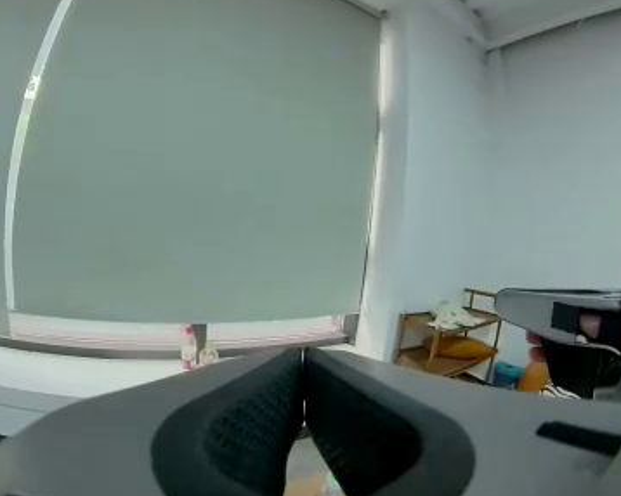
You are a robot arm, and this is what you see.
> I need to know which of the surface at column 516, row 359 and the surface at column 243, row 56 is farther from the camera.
The surface at column 516, row 359 is farther.
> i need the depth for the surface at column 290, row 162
The surface at column 290, row 162 sits about 135 cm away.
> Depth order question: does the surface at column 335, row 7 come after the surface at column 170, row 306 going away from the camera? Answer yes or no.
yes
